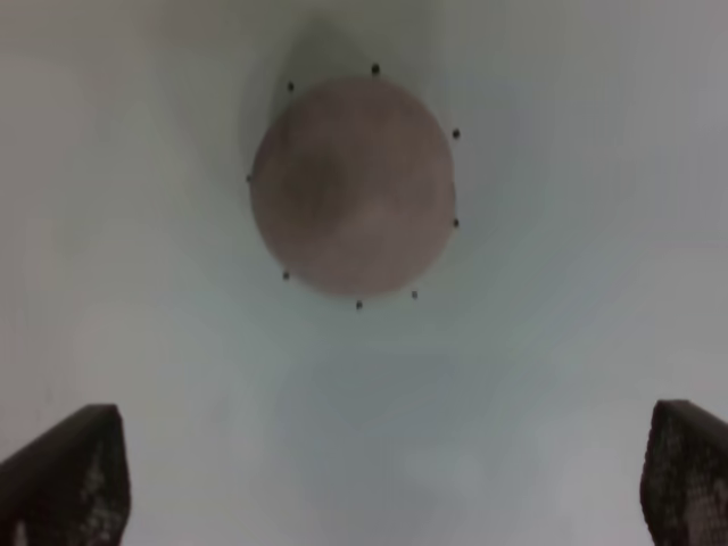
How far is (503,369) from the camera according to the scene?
0.253 metres

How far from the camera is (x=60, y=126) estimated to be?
249 mm

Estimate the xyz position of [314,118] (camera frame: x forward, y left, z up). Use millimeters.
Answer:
(199, 15, 44)

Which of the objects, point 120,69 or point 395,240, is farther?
point 120,69

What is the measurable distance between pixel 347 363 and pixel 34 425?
4.71 inches

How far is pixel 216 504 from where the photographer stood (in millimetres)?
263

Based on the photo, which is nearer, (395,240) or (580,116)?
(395,240)

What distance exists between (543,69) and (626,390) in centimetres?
11.8

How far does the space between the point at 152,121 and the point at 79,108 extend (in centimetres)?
2.6

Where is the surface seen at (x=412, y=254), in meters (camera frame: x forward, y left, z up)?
(0.209, -0.014, 0.006)

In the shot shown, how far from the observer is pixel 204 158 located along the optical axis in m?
0.248

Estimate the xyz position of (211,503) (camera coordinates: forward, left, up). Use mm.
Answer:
(263, 59, -86)

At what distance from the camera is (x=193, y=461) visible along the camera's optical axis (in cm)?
26.1

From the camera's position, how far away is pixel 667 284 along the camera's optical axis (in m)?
0.247

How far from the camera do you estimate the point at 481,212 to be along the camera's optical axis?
0.809ft

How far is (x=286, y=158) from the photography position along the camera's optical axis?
197 mm

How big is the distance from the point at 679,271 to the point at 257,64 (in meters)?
0.165

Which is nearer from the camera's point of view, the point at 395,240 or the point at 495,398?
the point at 395,240

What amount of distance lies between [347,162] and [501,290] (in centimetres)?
8.7

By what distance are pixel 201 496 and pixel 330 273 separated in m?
0.116

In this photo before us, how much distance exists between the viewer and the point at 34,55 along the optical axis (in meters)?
0.246
